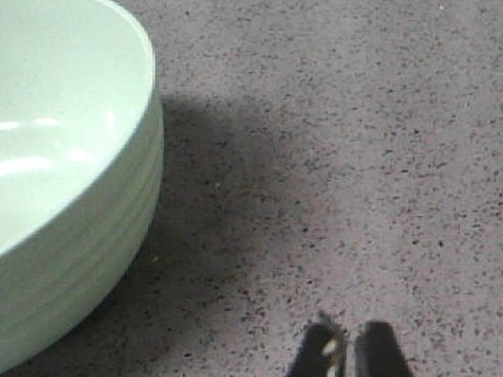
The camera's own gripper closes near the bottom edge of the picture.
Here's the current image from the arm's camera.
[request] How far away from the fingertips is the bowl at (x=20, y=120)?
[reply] 11.6 inches.
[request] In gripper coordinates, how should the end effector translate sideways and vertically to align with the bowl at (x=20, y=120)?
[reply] 6.3 inches to the left, 1.0 inches down.
